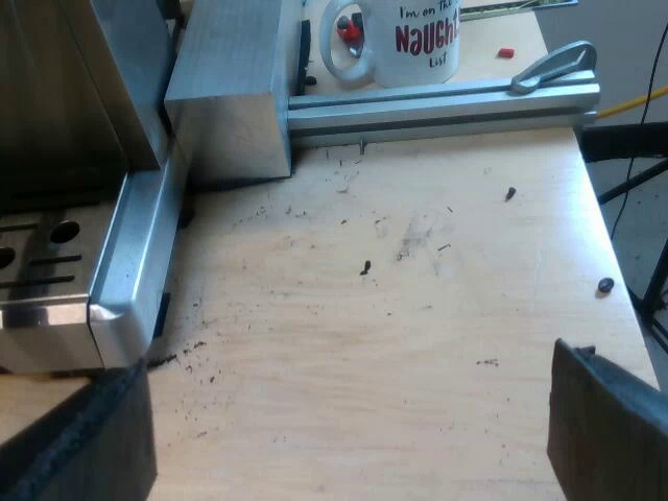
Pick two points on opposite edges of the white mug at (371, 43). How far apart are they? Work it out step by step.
Actual size ~ 11.4 cm
Edges: (320, 43), (458, 43)
Apparent size = 458 - 320 = 138 px
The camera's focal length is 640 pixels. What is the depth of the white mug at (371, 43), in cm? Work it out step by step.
Depth = focal length * actual size / apparent size = 640 * 11.4 / 138 = 52.9 cm
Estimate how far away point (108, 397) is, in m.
0.087
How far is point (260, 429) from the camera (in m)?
0.361
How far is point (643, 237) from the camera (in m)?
1.496
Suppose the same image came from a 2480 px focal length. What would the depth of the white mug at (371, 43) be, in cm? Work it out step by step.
Depth = focal length * actual size / apparent size = 2480 * 11.4 / 138 = 204.9 cm
